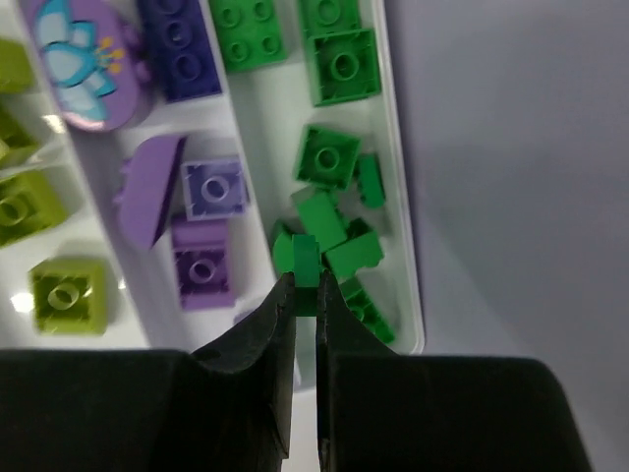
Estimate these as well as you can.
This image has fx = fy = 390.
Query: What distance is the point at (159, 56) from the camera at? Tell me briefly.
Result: About 19.5 cm from the camera.
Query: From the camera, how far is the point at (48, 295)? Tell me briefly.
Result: Approximately 21.7 cm.
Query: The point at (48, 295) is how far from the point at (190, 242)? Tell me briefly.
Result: Around 8.6 cm, point to point.
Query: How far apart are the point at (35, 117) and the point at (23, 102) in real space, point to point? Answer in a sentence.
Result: The distance is about 0.9 cm.
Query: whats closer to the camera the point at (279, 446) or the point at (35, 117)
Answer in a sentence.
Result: The point at (279, 446) sits closer.
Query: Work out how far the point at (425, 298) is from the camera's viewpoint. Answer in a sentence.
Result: The point at (425, 298) sits about 23.3 cm away.
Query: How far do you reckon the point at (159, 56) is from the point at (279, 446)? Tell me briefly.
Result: About 19.3 cm.
